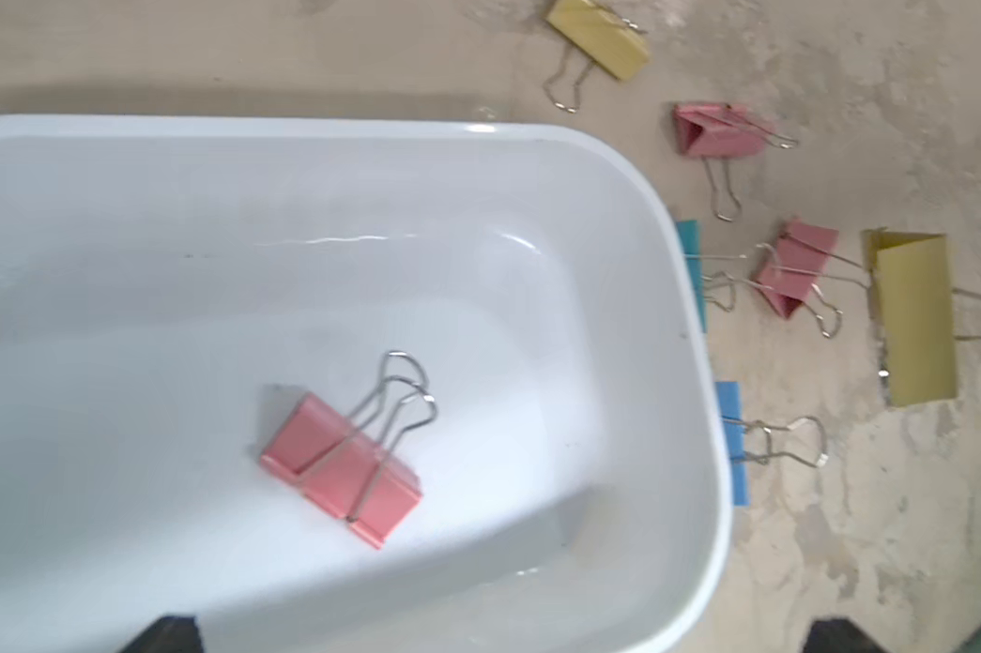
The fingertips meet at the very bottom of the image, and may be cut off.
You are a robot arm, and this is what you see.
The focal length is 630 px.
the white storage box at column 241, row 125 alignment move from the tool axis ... 7.3 centimeters left and 4.8 centimeters up
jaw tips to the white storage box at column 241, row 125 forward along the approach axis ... 10.9 centimeters
